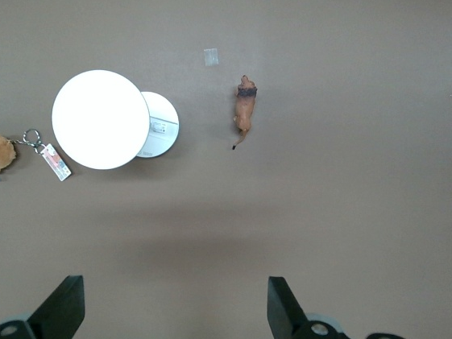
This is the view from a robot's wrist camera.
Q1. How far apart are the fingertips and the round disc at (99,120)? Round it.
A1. Around 26 cm, I'd say.

